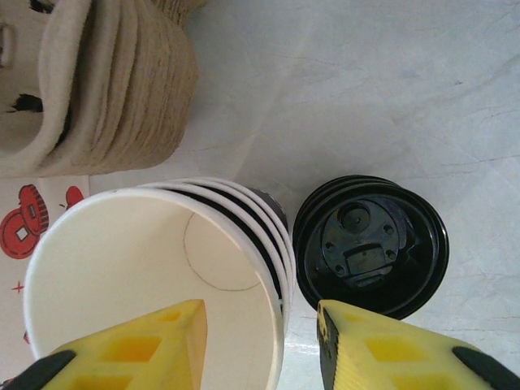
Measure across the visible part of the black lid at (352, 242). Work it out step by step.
Physical size ≈ 9.0 cm
Opposite edges: (293, 235), (447, 255)
Size in the image = √((447 - 293)² + (255 - 235)²) = 155 px
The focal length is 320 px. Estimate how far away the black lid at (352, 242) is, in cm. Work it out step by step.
Distance from the camera = focal length · physical size / size in the image = 320 · 9.0 / 155 = 18.6 cm
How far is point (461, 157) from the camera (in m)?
0.228
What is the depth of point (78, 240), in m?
0.116
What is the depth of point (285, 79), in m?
0.246
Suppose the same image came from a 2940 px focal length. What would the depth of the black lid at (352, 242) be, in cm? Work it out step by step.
Distance from the camera = focal length · physical size / size in the image = 2940 · 9.0 / 155 = 170.7 cm
